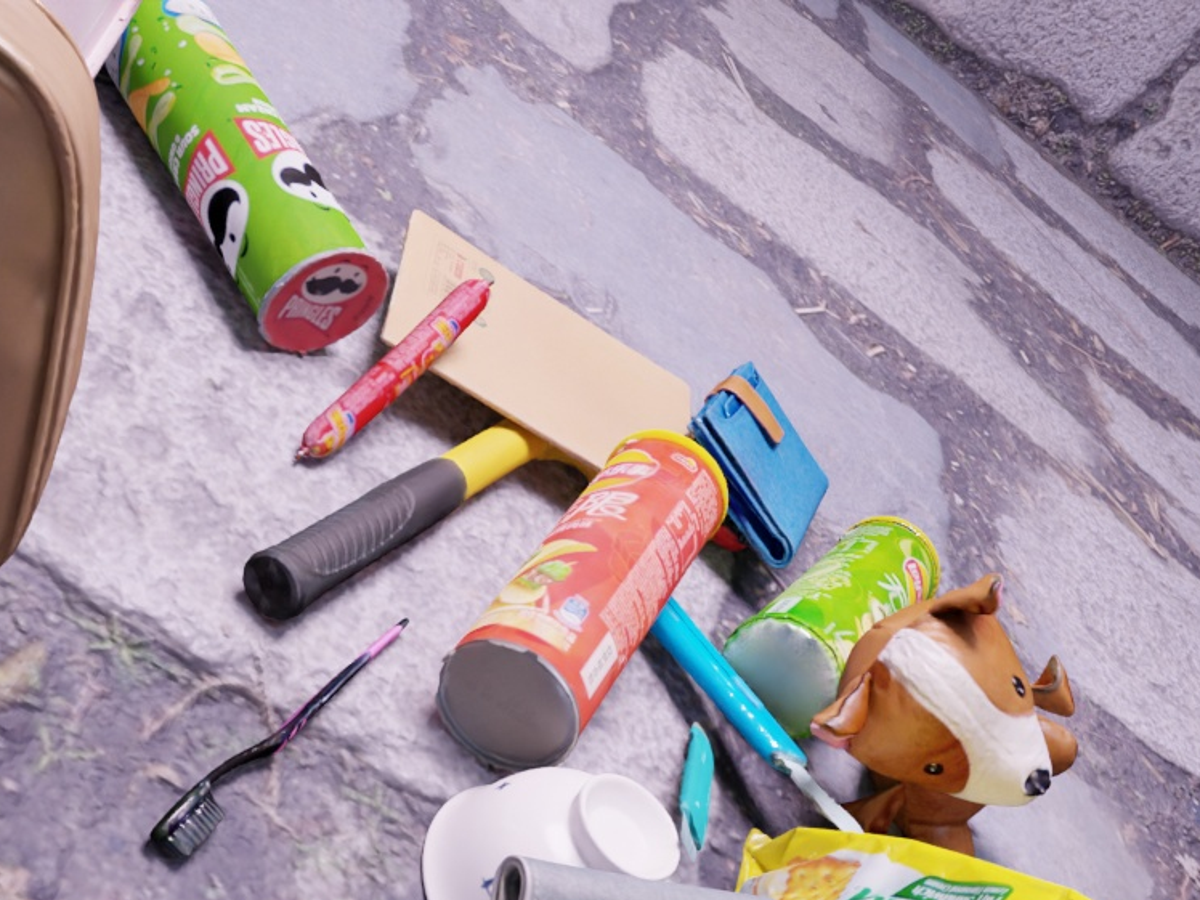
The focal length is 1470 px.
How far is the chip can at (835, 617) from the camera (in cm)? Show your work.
Edge pixels: (757, 695), (923, 530)
Physical size across the line of sight ≈ 13.8 cm
Apparent size = √((923 − 757)² + (695 − 530)²) = 234 px
Depth = focal length × physical size ÷ apparent size = 1470 × 13.8 ÷ 234 = 86.7 cm
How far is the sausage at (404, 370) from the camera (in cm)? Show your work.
Edge pixels: (300, 460), (491, 281)
Physical size across the line of sight ≈ 13.3 cm
Apparent size = √((491 − 300)² + (460 − 281)²) = 262 px
Depth = focal length × physical size ÷ apparent size = 1470 × 13.3 ÷ 262 = 74.6 cm
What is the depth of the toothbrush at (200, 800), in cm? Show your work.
Edge pixels: (402, 619), (173, 862)
Physical size across the line of sight ≈ 13.5 cm
Apparent size = √((402 − 173)² + (862 − 619)²) = 334 px
Depth = focal length × physical size ÷ apparent size = 1470 × 13.5 ÷ 334 = 59.4 cm
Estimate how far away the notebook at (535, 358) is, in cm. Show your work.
Edge pixels: (403, 247), (687, 432)
Physical size across the line of sight ≈ 19.6 cm
Apparent size = √((687 − 403)² + (432 − 247)²) = 339 px
Depth = focal length × physical size ÷ apparent size = 1470 × 19.6 ÷ 339 = 85.0 cm
